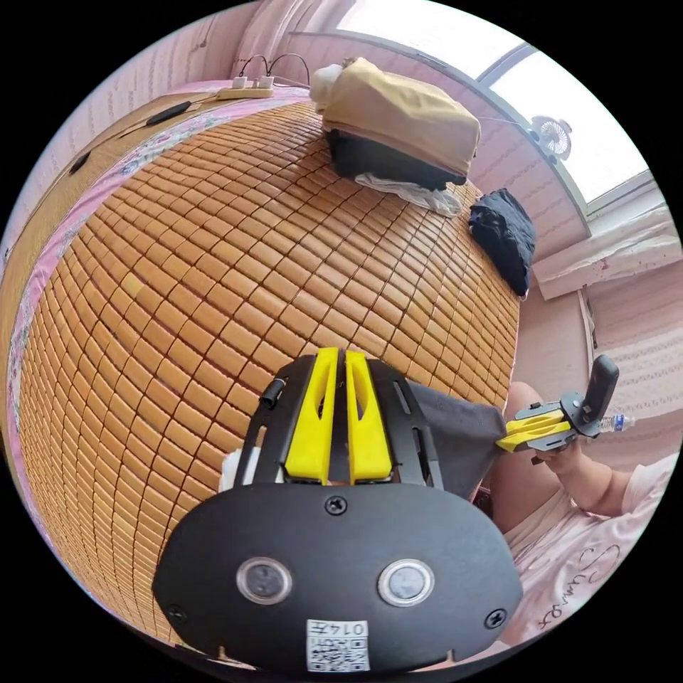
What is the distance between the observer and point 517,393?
313 mm

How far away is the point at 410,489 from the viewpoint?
48 mm
